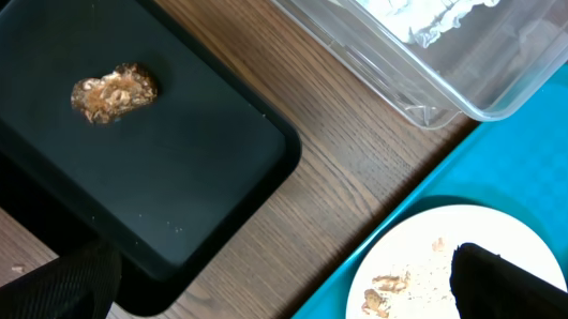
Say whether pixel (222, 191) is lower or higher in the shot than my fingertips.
higher
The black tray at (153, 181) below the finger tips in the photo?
no
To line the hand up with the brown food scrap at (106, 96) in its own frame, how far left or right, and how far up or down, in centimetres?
left by 14 centimetres, then down by 2 centimetres
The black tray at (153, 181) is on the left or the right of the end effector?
left
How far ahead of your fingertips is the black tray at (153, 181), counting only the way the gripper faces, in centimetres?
approx. 18 centimetres
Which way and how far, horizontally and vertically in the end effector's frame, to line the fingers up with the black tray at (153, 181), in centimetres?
left by 11 centimetres, then down by 9 centimetres
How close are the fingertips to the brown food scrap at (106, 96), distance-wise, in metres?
approx. 0.24 metres
